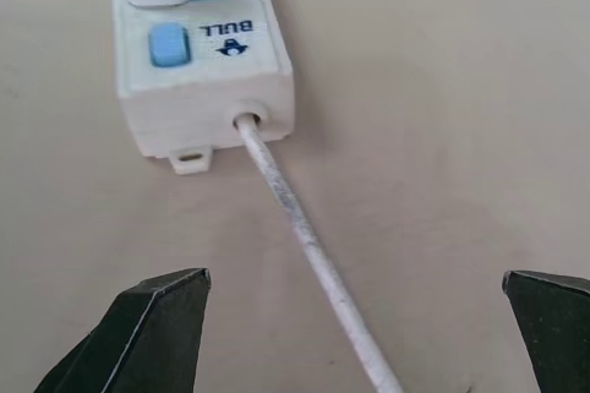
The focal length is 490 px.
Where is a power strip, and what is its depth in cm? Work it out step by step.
Location: (205, 61)
Endpoints: (117, 69), (283, 44)
Size in pixels = √((283 − 117)² + (69 − 44)²) = 168 px
True size ≈ 5.8 cm
Depth = focal length × true size ÷ size in pixels = 490 × 5.8 ÷ 168 = 16.9 cm
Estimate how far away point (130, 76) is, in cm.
16.0
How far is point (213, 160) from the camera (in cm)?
19.2
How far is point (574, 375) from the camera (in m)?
0.078
